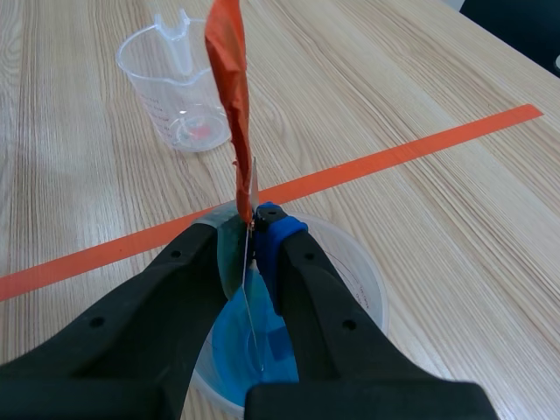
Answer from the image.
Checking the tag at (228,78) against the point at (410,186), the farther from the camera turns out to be the point at (410,186).
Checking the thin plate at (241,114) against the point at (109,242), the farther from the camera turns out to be the point at (109,242).
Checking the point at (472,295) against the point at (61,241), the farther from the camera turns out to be the point at (61,241).
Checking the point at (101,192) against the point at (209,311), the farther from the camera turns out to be the point at (101,192).
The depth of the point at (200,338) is 10.4 centimetres.
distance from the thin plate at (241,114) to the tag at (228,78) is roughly 1.1 centimetres
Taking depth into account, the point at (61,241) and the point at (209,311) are 23.3 centimetres apart.
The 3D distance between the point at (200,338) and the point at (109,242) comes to 20.8 centimetres.
